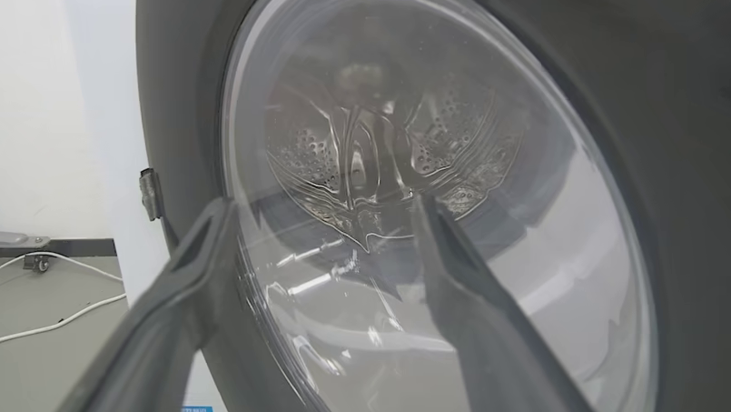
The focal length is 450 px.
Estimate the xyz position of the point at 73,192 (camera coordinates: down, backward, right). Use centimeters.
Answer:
(-3.2, -103.7, -72.0)

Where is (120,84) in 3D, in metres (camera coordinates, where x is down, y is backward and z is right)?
(-0.109, -0.377, -0.220)

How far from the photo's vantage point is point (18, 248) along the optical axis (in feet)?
3.468

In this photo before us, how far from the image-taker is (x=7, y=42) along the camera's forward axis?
0.871m

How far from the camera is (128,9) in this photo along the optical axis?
353mm

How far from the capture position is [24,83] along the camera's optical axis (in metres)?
0.912

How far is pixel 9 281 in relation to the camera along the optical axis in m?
1.023

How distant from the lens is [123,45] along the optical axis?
0.364 metres

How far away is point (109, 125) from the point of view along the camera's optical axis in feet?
1.284

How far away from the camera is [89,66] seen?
0.369m

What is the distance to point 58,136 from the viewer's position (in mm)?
972

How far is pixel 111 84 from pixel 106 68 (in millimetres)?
14

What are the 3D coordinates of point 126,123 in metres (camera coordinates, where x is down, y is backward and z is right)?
(-0.076, -0.391, -0.221)

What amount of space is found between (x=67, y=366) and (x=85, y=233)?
1.326ft
